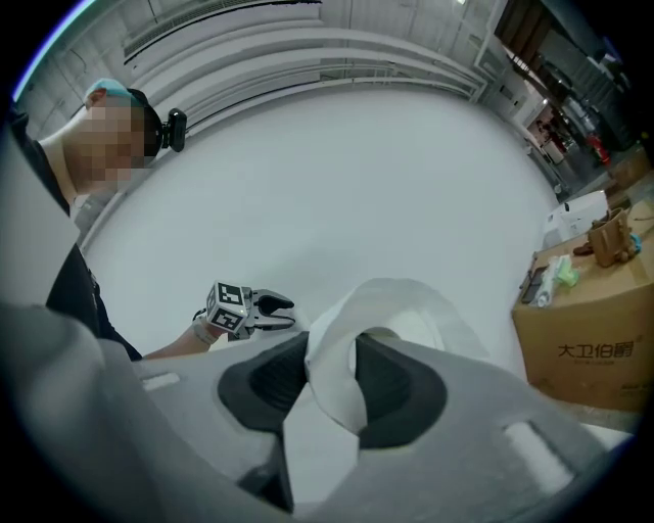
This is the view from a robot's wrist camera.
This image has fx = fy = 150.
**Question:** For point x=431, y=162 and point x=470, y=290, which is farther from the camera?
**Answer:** point x=431, y=162

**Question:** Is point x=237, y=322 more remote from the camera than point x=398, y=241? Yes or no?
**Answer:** no

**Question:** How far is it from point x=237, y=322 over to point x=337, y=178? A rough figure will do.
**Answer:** about 641 mm

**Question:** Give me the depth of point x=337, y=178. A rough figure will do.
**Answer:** about 632 mm

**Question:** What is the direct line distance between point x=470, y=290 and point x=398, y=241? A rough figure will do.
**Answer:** about 379 mm

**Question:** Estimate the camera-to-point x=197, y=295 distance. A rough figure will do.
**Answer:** about 465 mm

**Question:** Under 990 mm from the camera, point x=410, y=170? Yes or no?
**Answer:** yes

